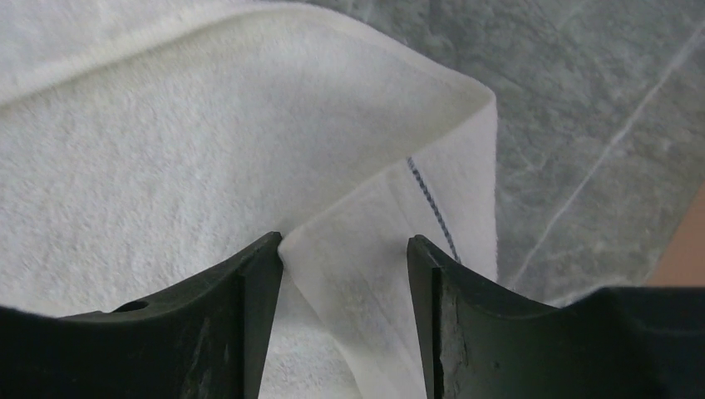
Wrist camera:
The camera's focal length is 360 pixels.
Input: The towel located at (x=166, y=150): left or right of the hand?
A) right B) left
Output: B
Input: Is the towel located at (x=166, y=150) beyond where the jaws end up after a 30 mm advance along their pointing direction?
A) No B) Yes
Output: A
